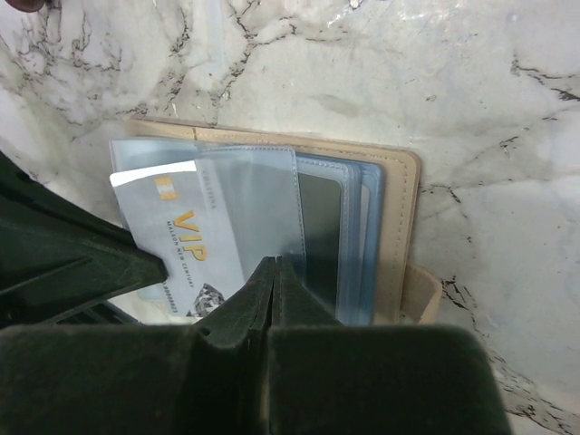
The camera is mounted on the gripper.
[request] Depth to the surface at (538, 23), please.
[reply] around 87 mm
[request] Say the depth of the surface at (563, 205).
[reply] around 98 mm
[request] What is the Euclidean distance between the surface at (475, 67) and the surface at (144, 309)?
[reply] around 266 mm
[request] Work out how far the surface at (31, 68) is from the camera's viewpoint.
[reply] around 242 mm
[request] Please tell me the depth of the surface at (132, 154) as seen from the camera.
[reply] around 177 mm
[request] Determine the distance from the surface at (563, 205) to the surface at (132, 154).
[reply] around 177 mm
[request] What is the depth value of the surface at (144, 309)?
[reply] around 274 mm
